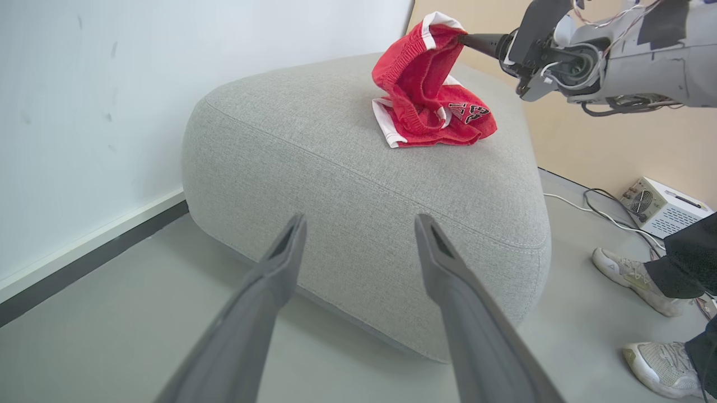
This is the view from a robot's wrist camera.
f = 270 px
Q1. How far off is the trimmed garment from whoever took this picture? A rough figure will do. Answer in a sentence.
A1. It's roughly 364 mm from the lens.

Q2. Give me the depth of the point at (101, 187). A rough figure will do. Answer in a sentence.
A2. Its depth is about 414 mm.

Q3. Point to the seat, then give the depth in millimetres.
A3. (359, 167), 330 mm

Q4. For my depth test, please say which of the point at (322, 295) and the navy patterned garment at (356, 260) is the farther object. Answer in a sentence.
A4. This photo doesn't show any navy patterned garment.

